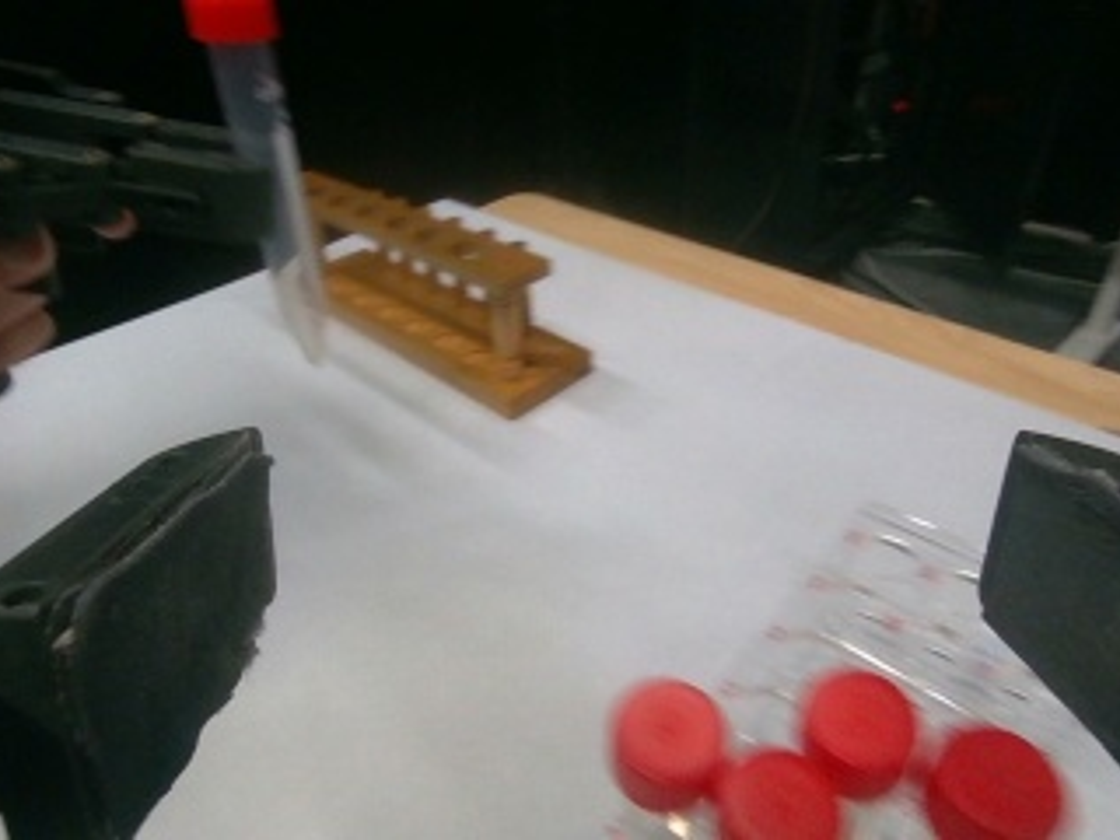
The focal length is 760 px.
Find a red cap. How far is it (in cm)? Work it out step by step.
Pixel: (838, 750)
Edge pixels: (820, 762), (901, 694)
Apparent span = sqrt((901 - 820)^2 + (762 - 694)^2) = 106 px
Physical span ≈ 2.0 cm
Distance = focal length * physical span / apparent span = 760 * 2.0 / 106 = 14.3 cm
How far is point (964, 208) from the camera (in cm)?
172.8
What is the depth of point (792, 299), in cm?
55.5
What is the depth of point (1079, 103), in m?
1.776
